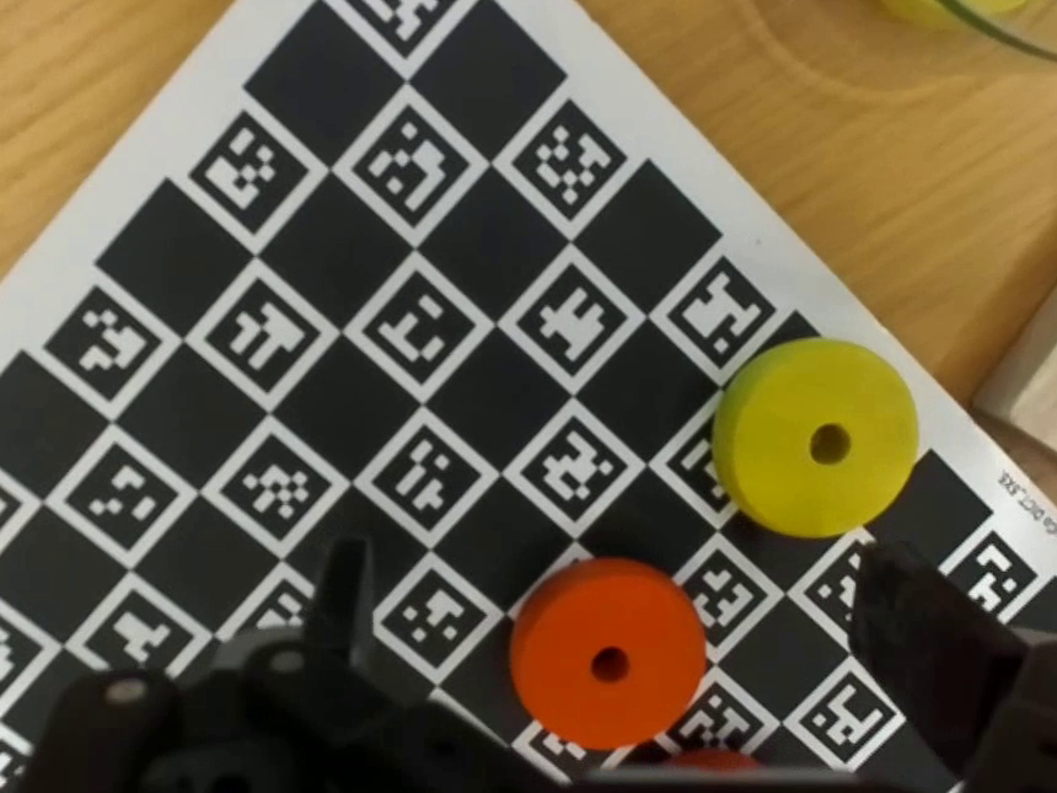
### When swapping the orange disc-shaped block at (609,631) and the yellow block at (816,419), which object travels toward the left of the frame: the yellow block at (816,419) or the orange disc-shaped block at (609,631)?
the yellow block

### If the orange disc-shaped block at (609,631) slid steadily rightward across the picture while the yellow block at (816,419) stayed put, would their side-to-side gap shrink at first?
yes

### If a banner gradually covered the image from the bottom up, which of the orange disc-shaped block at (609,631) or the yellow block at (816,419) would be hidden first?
the orange disc-shaped block

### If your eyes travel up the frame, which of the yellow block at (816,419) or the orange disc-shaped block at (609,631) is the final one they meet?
the yellow block

